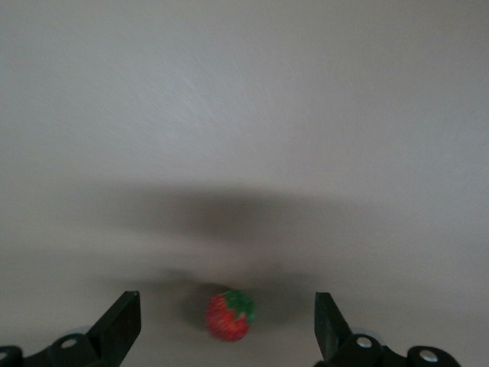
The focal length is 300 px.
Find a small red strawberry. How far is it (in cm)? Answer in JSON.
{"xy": [230, 315], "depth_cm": 19.4}
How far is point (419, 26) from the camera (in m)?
0.208
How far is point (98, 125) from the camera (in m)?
0.193
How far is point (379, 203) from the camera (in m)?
0.219
